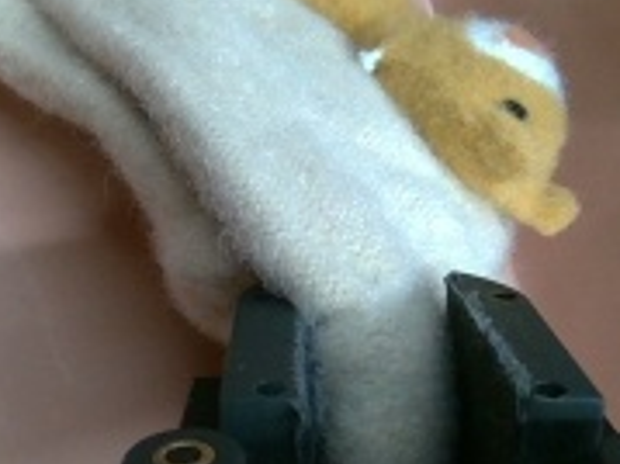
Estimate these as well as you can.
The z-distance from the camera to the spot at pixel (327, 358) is 90 millimeters.
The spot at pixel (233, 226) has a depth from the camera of 95 millimeters.
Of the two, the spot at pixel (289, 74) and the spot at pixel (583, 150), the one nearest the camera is the spot at pixel (289, 74).
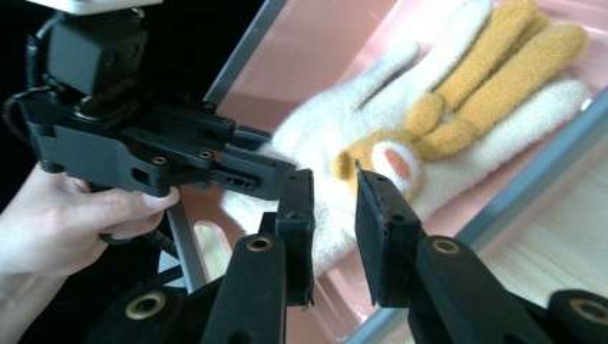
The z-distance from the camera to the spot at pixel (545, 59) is 142 millimeters.
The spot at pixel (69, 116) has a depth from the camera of 151 millimeters.
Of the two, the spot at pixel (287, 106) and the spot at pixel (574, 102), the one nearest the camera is the spot at pixel (574, 102).
